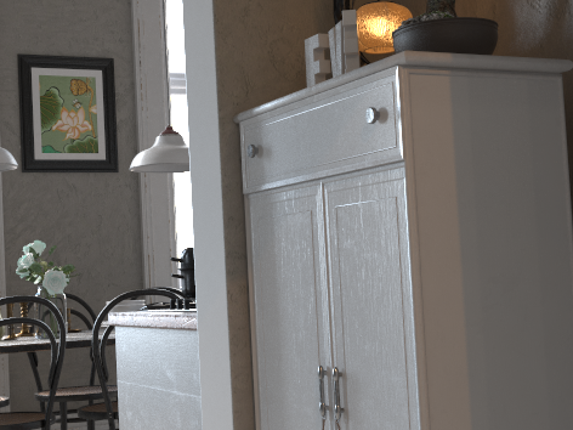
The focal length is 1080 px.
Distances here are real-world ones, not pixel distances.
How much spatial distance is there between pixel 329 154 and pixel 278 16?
1.81 feet

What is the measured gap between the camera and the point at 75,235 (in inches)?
221

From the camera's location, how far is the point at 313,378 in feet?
6.77

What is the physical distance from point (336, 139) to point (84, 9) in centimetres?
407

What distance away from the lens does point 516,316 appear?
6.02 ft

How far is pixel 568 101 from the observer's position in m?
2.03

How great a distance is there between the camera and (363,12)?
2.25 meters

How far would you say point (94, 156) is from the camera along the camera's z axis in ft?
18.7

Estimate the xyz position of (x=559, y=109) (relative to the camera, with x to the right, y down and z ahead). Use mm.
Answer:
(481, -186, 1914)

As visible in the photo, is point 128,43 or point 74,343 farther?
point 128,43

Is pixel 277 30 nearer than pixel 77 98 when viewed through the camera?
Yes

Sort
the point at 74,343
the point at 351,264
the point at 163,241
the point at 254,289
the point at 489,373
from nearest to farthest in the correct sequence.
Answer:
the point at 489,373 < the point at 351,264 < the point at 254,289 < the point at 74,343 < the point at 163,241

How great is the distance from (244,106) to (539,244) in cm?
77

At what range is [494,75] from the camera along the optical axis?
1847mm

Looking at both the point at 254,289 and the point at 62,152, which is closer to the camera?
the point at 254,289

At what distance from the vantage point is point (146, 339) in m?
2.90

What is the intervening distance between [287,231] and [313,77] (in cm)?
34

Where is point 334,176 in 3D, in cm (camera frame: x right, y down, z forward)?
(9, -7, 197)

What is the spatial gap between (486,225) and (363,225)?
0.21 metres

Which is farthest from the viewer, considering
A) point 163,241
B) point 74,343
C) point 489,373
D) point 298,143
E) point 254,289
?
point 163,241

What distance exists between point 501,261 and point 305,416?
53 centimetres

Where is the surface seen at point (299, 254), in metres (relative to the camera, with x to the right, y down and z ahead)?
(0.02, 0.08, 2.11)

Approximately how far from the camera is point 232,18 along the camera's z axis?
2.35 m
